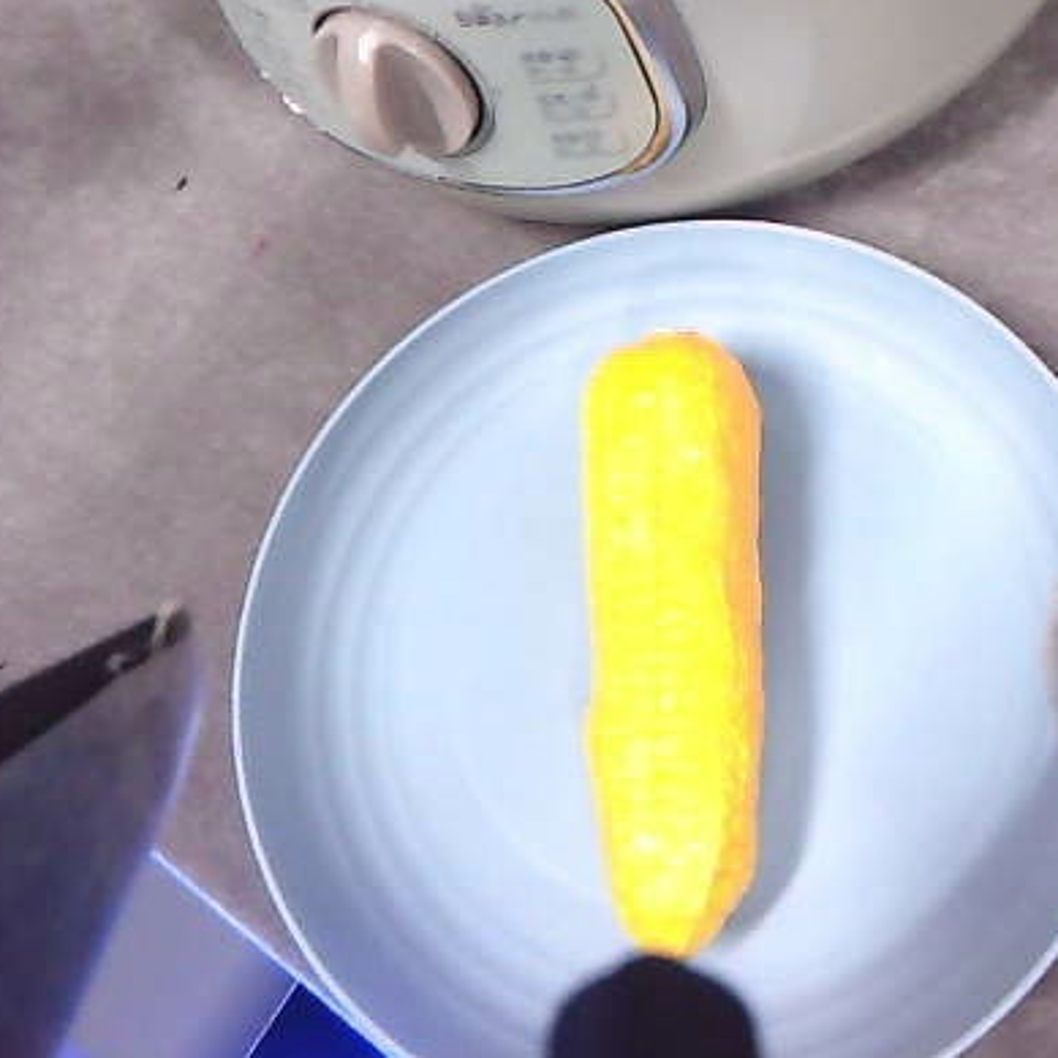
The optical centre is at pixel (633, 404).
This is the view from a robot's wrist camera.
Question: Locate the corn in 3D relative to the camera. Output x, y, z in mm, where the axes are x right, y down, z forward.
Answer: (8, 1, 263)

